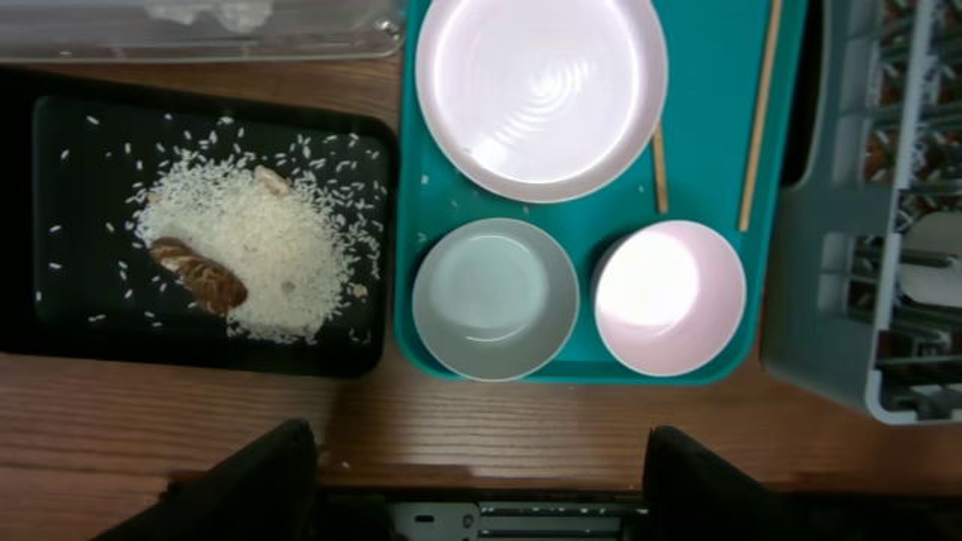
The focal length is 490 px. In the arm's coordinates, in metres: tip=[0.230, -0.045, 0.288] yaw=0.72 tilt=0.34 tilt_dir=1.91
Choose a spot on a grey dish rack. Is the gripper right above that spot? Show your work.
Grey dish rack: at (863, 344)
Where the gripper would land: (433, 266)
Error right in the image ≈ 0.294 m
Error up in the image ≈ -0.047 m
Image right, in the arm's axes = (cos(yaw), sin(yaw)) = (cos(0.72), sin(0.72)) = (0.752, 0.659)
Image up, in the arm's axes = (-sin(yaw), cos(yaw)) = (-0.659, 0.752)
Move = error right × image right + error up × image up = 0.294 × (0.752, 0.659) + (-0.047) × (-0.659, 0.752) = (0.252, 0.158) m
Goal = tip + move = (0.230, -0.045) + (0.252, 0.158) = (0.482, 0.113) m
Distance to move = √(0.252² + 0.158²) = 0.297 m
Lined up (within 0.02 m)? 0.297 ≥ 0.02, so no
